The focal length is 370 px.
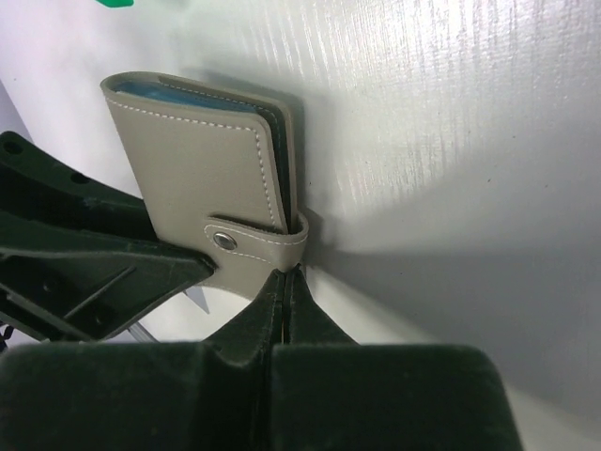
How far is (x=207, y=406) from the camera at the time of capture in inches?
1.42

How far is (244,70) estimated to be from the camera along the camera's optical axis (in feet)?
0.434

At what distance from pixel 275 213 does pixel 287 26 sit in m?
0.058

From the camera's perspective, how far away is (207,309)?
0.990ft

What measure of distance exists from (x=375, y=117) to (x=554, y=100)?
0.043m

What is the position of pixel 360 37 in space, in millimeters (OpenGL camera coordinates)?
(14, 48, -93)

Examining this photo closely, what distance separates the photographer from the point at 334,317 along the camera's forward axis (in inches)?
6.38

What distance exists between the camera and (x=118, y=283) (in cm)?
18.1

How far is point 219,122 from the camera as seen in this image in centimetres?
10.7

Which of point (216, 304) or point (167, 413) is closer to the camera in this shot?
point (167, 413)

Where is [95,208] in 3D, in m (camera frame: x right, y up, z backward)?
(-0.103, 0.010, -0.181)

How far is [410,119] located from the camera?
93mm

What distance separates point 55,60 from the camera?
30.4 centimetres

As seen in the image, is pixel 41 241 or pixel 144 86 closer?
pixel 144 86

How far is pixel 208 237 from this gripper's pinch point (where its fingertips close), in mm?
36

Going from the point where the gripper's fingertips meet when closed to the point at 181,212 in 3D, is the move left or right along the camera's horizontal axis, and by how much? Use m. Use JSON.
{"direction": "left", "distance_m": 0.043}

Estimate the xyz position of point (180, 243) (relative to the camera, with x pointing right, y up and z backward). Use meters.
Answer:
(-0.055, -0.007, -0.166)

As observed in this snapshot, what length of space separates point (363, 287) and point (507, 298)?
52mm

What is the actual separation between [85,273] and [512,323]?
17.9 cm

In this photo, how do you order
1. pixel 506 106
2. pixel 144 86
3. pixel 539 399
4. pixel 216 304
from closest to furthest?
pixel 506 106
pixel 539 399
pixel 144 86
pixel 216 304

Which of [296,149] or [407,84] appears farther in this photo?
[296,149]

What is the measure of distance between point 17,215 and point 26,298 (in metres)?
0.039

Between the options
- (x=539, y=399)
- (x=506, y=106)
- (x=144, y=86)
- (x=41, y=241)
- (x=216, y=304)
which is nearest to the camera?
(x=506, y=106)

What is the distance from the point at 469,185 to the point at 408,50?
35 millimetres

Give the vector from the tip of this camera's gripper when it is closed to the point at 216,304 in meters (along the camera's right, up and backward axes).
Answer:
(-0.059, -0.039, -0.130)

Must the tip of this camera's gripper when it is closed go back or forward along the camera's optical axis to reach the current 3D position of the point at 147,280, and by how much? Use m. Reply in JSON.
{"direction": "forward", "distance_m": 0.030}

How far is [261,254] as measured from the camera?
139 mm
